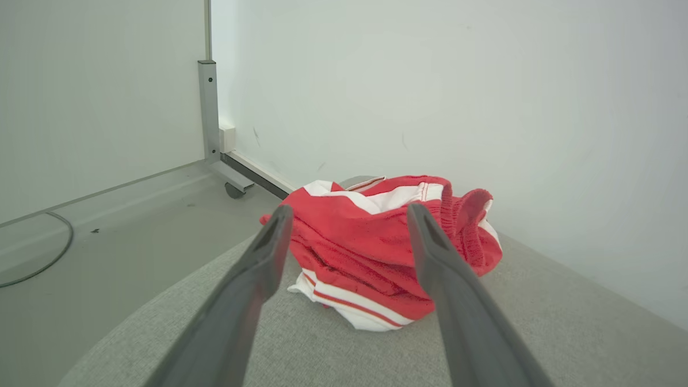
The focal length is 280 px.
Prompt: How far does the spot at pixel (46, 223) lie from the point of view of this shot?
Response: 61.6 centimeters

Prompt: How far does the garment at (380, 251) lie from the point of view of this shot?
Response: 22.2 centimeters

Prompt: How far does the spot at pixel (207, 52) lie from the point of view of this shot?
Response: 67.8 centimeters

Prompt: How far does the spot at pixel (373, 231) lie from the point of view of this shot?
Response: 22.6 centimeters

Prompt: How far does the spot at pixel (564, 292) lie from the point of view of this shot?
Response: 33.8 centimeters

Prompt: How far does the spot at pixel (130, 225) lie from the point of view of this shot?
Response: 71.7 centimeters

